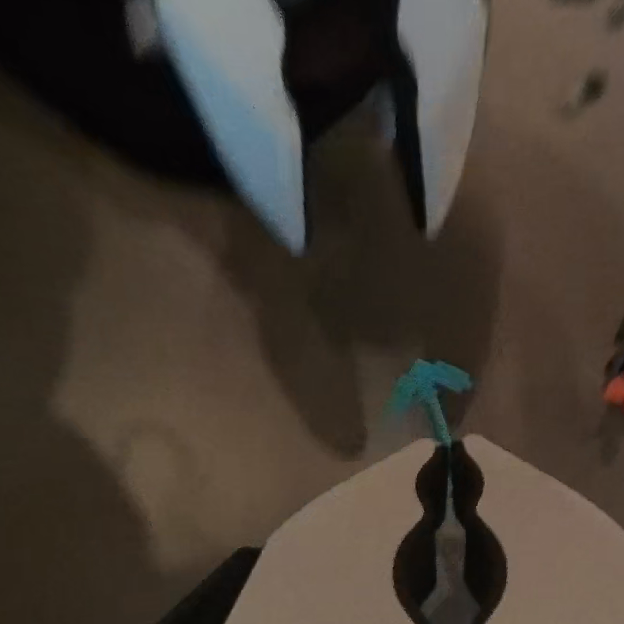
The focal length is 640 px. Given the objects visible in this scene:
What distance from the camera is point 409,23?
173 mm

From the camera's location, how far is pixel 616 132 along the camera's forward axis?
278mm

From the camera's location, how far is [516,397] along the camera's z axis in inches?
8.25

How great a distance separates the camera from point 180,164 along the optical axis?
11.35 inches

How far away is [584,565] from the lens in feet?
0.258

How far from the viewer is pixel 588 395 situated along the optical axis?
205 millimetres
